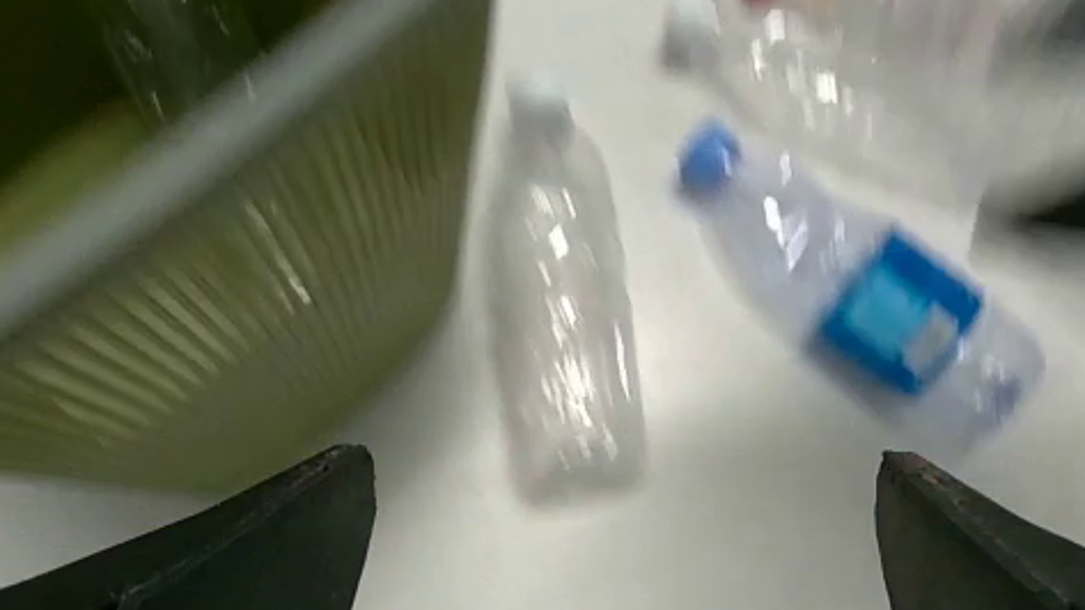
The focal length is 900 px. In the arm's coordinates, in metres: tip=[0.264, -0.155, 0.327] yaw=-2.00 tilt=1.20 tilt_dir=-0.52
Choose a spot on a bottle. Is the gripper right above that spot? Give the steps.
Bottle: at (895, 324)
Going straight down, the gripper lands at: (509, 591)
Gap right in the picture: about 0.189 m
Gap up in the picture: about 0.133 m
Picture right, in the arm's axes = (cos(yaw), sin(yaw)) = (cos(-2.00), sin(-2.00)) = (-0.416, -0.909)
Picture up, in the arm's axes = (-sin(yaw), cos(yaw)) = (0.909, -0.416)
Move = gap right * picture right + gap up * picture up = 0.189 * (-0.416, -0.909) + 0.133 * (0.909, -0.416) = (0.042, -0.227) m
Goal = tip + move = (0.264, -0.155) + (0.042, -0.227) = (0.306, -0.382) m
Distance to move = sqrt(0.042^2 + (-0.227)^2) = 0.231 m
Lined up (within 0.02 m)? 0.231 >= 0.02, so no
